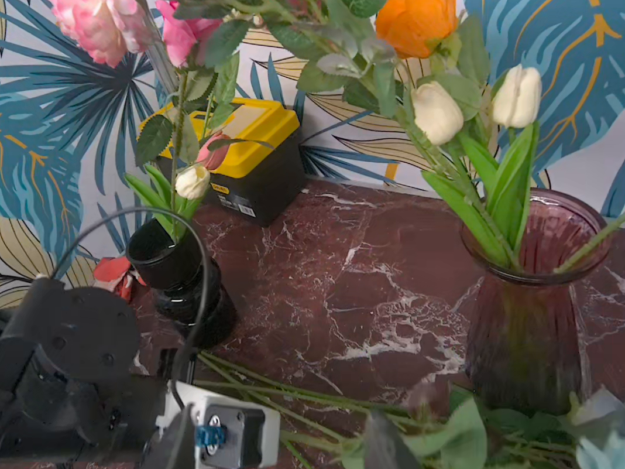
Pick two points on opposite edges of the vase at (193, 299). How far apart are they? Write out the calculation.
Actual size ≈ 20.3 cm
Opposite edges: (150, 220), (218, 344)
Apparent size = sqrt((218 - 150)^2 + (344 - 220)^2) = 141 px
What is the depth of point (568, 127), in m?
0.54
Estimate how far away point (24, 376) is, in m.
0.22
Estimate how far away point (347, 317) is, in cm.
56.3
